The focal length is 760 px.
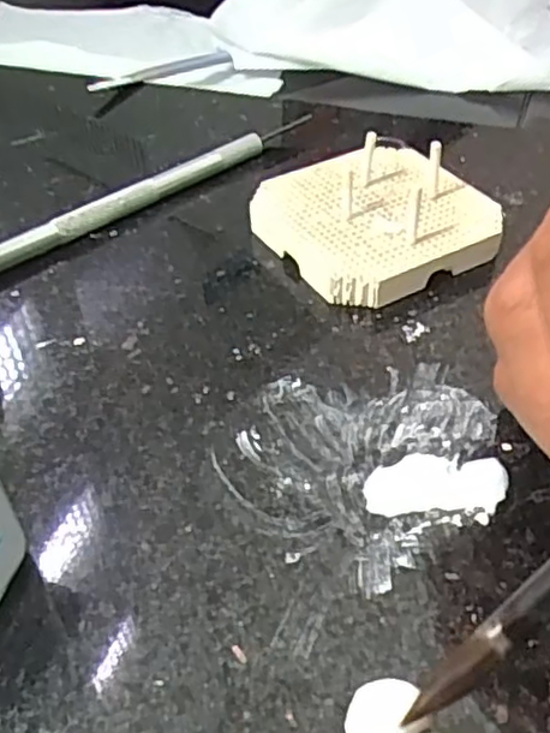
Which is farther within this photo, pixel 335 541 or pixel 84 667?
pixel 335 541

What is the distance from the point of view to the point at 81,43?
414 millimetres

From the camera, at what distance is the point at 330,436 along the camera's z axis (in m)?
0.188

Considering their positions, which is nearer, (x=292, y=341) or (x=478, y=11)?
(x=292, y=341)

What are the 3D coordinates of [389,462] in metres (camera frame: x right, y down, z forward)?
(0.027, 0.023, 0.182)

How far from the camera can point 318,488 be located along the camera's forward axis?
17.7cm

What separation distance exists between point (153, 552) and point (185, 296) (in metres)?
0.090

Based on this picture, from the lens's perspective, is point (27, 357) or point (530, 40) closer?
point (27, 357)

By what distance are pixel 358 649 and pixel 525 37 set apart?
0.331 metres

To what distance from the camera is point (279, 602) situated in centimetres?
15.6

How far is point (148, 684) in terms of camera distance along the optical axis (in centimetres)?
14.3

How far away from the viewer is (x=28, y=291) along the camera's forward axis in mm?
232

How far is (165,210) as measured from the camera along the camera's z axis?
265mm

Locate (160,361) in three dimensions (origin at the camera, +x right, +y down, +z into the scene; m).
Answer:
(-0.032, -0.001, 0.209)

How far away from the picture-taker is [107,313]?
0.739ft

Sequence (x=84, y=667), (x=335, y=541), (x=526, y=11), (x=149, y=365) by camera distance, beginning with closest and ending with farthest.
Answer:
(x=84, y=667), (x=335, y=541), (x=149, y=365), (x=526, y=11)

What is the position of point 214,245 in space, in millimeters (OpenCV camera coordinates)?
(-20, -39, 249)

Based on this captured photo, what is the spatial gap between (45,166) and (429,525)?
20.5cm

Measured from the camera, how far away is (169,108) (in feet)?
1.066

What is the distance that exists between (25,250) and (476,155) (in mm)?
166

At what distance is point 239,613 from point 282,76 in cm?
30.7

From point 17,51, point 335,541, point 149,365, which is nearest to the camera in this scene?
point 335,541
